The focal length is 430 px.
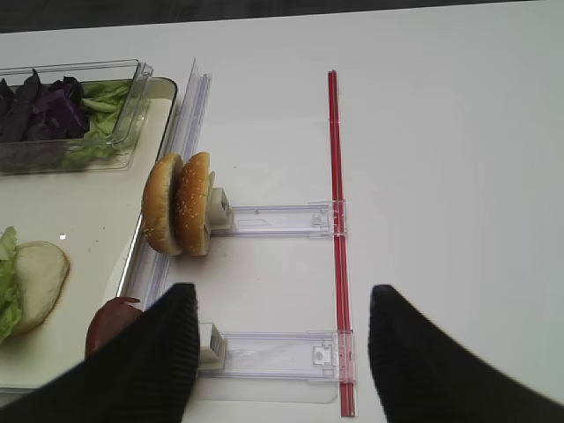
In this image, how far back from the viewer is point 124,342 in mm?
85

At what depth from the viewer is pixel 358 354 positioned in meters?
0.091

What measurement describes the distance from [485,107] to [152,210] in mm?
378

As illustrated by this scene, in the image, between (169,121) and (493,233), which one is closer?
(493,233)

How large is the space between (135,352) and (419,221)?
356mm

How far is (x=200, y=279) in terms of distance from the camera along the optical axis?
38.5cm

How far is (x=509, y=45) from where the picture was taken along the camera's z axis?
1.809 ft

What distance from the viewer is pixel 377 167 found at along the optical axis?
0.447m

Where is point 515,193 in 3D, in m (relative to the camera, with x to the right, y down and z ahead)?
(0.219, -0.004, 0.412)

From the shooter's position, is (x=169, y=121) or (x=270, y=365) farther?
(x=169, y=121)

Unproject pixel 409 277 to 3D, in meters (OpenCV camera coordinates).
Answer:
(0.107, 0.068, 0.369)

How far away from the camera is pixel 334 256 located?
387 millimetres

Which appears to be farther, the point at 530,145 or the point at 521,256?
the point at 530,145

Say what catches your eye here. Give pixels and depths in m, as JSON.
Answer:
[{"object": "meat patties", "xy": [110, 322], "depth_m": 0.304}]

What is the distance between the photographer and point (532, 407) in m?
0.064

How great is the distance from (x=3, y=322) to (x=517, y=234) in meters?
0.431

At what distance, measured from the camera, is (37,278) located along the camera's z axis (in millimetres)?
382

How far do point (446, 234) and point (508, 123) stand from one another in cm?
16.7
